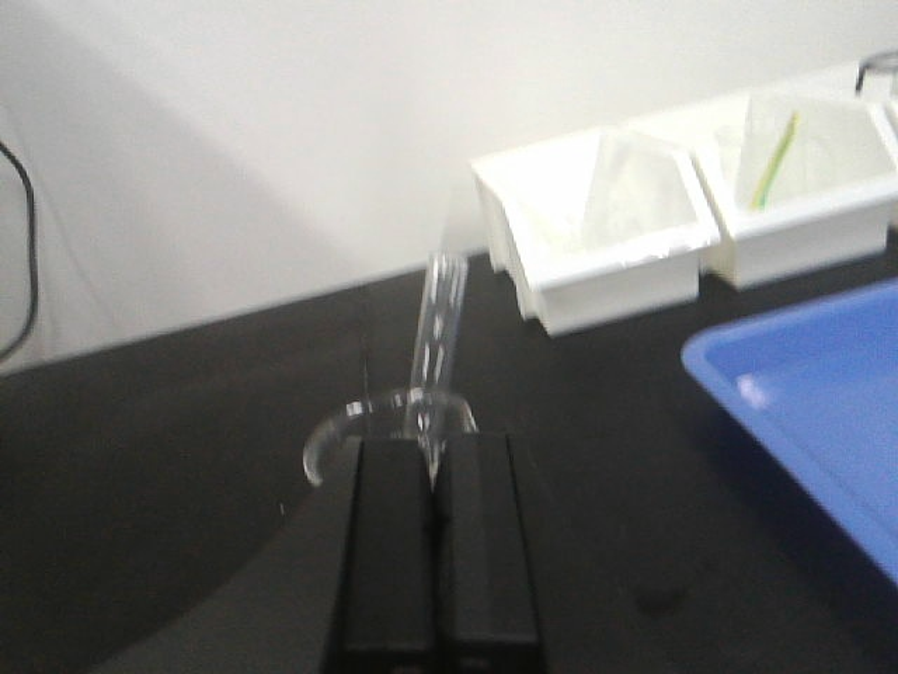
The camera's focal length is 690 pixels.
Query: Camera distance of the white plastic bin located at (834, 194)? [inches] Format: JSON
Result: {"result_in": 21.5}
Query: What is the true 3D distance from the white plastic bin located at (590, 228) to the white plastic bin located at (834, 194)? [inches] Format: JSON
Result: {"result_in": 9.2}
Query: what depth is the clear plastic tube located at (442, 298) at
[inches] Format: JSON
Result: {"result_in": 12.7}
